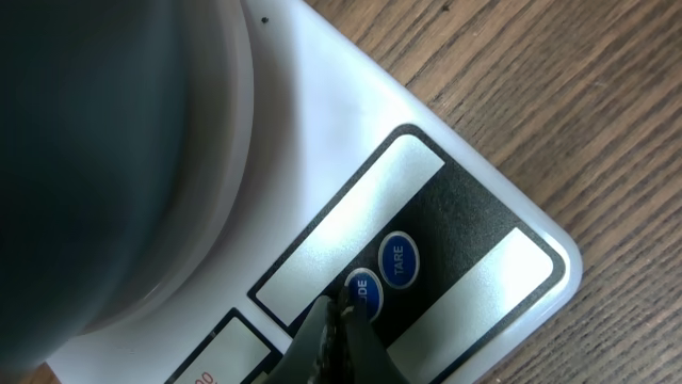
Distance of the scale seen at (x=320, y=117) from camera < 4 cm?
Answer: nope
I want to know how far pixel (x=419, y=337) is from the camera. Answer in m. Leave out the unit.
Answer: 0.094
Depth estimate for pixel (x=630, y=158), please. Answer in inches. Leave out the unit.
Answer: 3.7
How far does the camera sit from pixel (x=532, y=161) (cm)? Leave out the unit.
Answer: 10.1
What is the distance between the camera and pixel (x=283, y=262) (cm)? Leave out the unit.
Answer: 10.0
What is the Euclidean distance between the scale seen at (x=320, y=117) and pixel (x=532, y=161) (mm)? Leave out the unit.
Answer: 63
